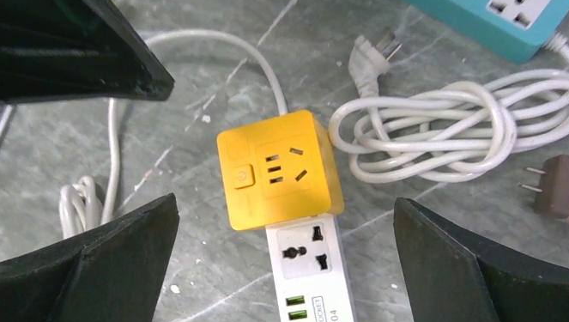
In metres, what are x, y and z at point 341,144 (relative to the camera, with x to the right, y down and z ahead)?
(0.039, -0.011, 0.256)

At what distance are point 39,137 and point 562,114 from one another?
437mm

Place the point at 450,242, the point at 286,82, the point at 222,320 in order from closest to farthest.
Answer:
the point at 450,242
the point at 222,320
the point at 286,82

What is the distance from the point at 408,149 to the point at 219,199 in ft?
0.51

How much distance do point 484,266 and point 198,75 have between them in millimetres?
300

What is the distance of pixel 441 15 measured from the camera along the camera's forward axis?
0.942 ft

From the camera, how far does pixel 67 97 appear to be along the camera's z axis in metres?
0.16

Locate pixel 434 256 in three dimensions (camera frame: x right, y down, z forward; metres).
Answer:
(0.042, 0.026, 0.101)

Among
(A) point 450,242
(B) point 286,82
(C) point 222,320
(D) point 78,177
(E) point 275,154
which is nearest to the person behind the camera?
(A) point 450,242

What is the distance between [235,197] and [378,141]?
0.363 feet

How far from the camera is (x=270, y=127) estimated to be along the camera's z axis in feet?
0.70

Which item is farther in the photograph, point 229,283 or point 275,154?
point 229,283

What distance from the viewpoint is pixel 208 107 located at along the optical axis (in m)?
0.33

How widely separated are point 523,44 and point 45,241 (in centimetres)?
41.7

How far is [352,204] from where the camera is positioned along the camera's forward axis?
285 mm

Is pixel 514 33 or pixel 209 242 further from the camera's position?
pixel 209 242

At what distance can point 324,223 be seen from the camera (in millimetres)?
257

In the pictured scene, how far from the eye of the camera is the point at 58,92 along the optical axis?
0.15 metres

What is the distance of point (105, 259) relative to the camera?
0.10m

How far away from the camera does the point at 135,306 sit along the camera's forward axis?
0.12 metres

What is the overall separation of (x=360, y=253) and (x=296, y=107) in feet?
0.41

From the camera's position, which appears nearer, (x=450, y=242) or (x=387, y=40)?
(x=450, y=242)

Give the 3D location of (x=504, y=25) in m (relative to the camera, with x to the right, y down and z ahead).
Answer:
(0.155, -0.095, 0.253)
